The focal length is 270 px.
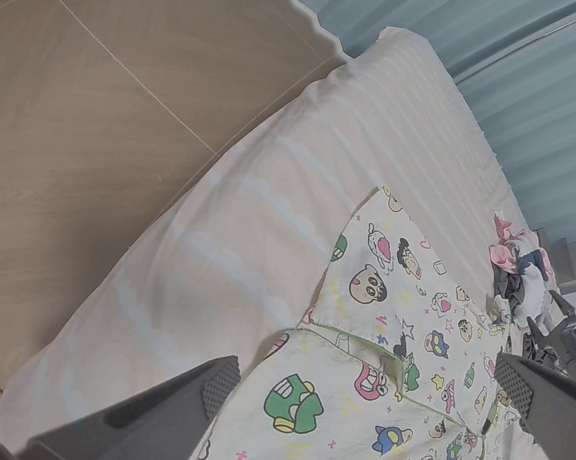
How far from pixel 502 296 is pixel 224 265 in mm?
641

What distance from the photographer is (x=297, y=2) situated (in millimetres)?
1205

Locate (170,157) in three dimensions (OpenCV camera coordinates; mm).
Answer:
(-294, -173, 662)

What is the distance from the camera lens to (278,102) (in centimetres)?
92.5

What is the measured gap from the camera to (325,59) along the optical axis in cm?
118.0

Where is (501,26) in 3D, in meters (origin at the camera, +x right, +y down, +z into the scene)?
(0.885, -0.942, 0.779)

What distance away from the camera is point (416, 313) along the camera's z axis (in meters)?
0.311

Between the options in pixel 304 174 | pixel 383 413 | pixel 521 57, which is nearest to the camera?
pixel 383 413

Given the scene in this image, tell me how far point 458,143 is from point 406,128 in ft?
1.074

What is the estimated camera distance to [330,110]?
1.212ft

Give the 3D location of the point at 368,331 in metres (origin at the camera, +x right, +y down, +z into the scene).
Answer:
(0.067, 0.090, 0.223)

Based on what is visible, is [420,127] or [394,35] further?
[394,35]

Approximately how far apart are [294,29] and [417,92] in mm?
852

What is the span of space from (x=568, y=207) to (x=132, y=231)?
222.3 centimetres

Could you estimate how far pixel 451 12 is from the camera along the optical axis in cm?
87.1

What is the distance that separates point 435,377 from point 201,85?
2.943 ft

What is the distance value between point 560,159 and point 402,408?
5.608ft

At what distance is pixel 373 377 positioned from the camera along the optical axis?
0.231 m

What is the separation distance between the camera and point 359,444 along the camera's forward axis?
19.6cm

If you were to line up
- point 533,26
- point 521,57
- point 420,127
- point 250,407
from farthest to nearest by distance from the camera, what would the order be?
point 521,57 → point 533,26 → point 420,127 → point 250,407

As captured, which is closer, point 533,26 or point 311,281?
point 311,281

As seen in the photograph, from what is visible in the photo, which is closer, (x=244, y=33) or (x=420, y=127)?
(x=420, y=127)

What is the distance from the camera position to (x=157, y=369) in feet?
0.549
